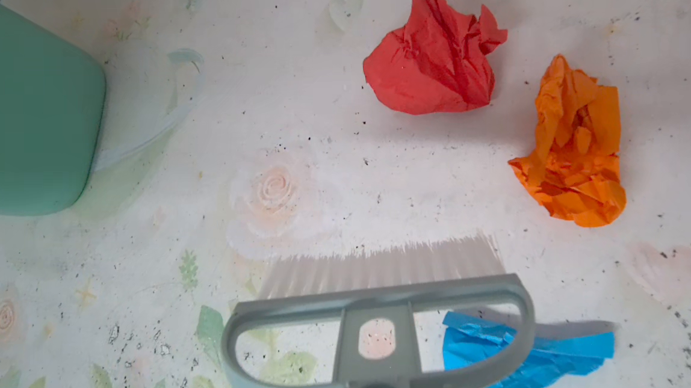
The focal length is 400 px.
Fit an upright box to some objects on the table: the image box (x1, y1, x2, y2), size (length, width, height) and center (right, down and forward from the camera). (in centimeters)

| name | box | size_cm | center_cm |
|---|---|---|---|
| orange crumpled paper | [509, 55, 626, 227] | [8.2, 6.1, 5.8] | [13.8, -2.8, 22.4] |

